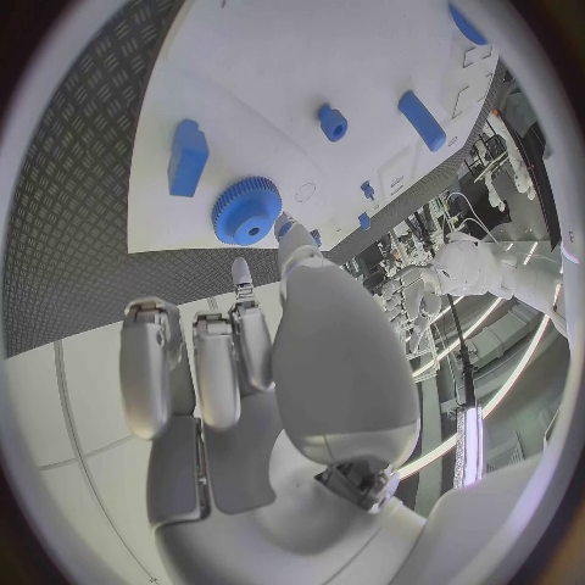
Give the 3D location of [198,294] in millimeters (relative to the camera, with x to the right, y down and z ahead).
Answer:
(-140, 2, 238)

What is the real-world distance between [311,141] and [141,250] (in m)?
0.15

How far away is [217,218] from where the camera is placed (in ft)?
0.37

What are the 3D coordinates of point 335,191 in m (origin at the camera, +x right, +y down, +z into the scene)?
(0.060, -0.098, 0.180)

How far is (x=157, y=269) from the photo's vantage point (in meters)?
0.14

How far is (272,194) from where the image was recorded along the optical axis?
12.1 centimetres

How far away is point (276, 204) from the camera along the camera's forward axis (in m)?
0.13

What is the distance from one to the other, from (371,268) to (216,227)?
189.5 centimetres

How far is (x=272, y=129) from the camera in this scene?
8.2 centimetres

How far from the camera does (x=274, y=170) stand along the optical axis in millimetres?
114

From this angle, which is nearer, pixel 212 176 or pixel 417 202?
pixel 212 176

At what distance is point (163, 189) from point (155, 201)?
0.033ft

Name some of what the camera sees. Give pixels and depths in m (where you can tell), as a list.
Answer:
- gear (248, 209): 0.115 m
- board (367, 74)

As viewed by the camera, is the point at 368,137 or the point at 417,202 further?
the point at 417,202

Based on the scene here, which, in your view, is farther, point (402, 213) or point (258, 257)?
point (402, 213)

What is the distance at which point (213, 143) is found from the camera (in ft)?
0.24

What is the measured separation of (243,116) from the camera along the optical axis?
0.07 m
